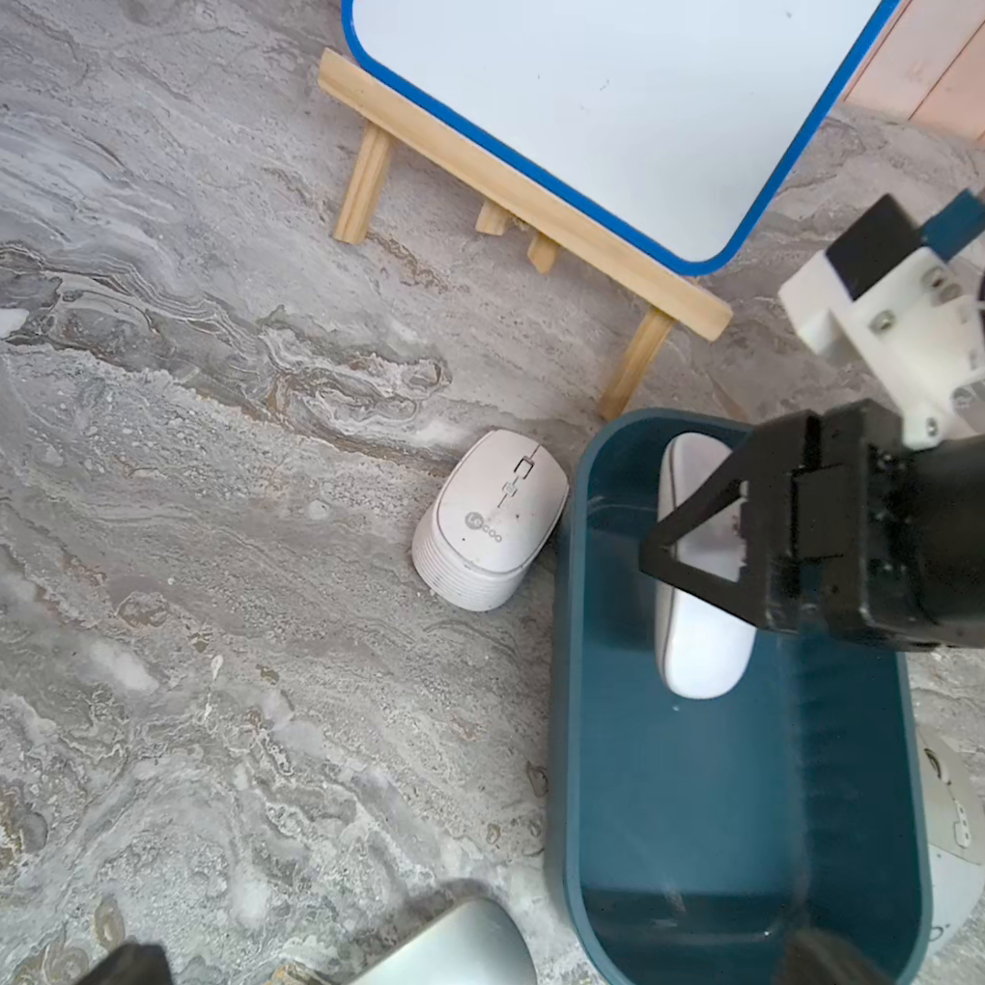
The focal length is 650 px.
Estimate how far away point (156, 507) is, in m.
0.310
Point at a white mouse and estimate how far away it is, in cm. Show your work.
Pixel: (494, 513)
Edge pixels: (441, 597), (538, 442)
Size in the image = sqrt((538 - 441)^2 + (597 - 442)^2) = 183 px
Physical size ≈ 9.4 cm
Distance = focal length * physical size / size in the image = 650 * 9.4 / 183 = 33.4 cm
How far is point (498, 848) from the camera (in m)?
0.301
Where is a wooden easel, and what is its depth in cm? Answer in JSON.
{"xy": [398, 118], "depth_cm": 30.1}
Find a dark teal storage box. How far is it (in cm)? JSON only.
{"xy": [733, 810], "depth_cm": 32.6}
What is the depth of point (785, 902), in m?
0.317
